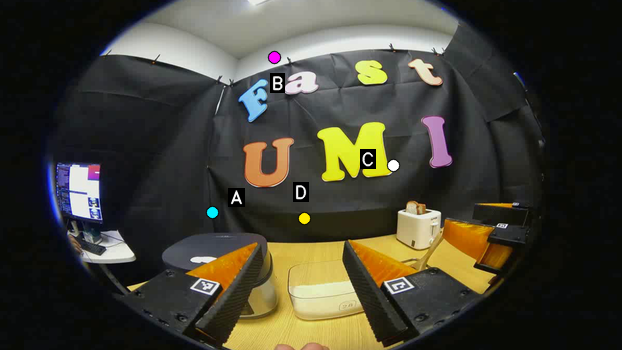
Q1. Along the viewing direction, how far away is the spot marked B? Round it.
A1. 1.32 m

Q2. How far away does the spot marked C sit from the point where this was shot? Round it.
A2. 0.68 m

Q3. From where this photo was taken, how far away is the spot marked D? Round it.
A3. 0.78 m

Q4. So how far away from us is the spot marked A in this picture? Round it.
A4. 0.92 m

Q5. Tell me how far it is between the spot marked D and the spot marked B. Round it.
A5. 1.80 m

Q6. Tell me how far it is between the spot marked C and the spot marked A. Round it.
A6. 1.09 m

